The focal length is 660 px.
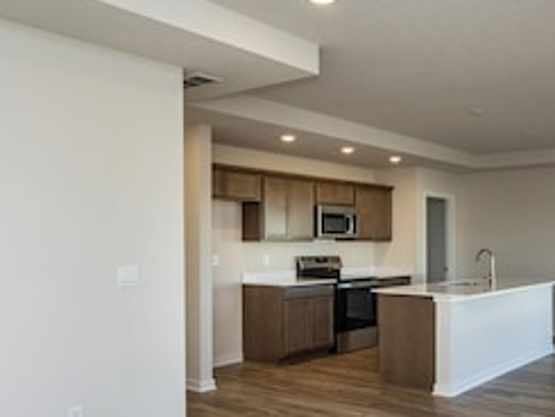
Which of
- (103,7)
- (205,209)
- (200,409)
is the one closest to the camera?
(103,7)

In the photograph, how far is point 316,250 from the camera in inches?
332

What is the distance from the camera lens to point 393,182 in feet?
29.6

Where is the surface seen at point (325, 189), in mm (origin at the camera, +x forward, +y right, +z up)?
(8028, 593, 200)

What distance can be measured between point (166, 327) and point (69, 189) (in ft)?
3.13

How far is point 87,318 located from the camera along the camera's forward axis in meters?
3.61

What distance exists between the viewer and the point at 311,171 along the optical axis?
8.14 metres

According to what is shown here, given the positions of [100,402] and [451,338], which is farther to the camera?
[451,338]

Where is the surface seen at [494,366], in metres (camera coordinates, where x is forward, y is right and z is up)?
(6.11, 2.11, -1.53)

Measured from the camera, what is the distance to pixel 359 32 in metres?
3.99

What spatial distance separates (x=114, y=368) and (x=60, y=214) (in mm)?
878

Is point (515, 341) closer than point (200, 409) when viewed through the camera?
No

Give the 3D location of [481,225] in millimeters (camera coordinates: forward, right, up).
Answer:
(9340, 2947, -253)

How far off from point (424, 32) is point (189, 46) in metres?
1.33

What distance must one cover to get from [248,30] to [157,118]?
721mm

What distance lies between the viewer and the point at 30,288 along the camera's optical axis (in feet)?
11.2

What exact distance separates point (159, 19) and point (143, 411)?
2.10 meters

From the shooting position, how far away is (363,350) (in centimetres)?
787

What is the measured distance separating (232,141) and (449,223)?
12.9 ft

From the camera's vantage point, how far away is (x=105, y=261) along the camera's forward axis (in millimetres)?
3714

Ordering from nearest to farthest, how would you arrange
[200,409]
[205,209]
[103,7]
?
1. [103,7]
2. [200,409]
3. [205,209]

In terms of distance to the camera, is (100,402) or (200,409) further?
(200,409)

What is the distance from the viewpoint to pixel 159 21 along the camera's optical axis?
3.39m
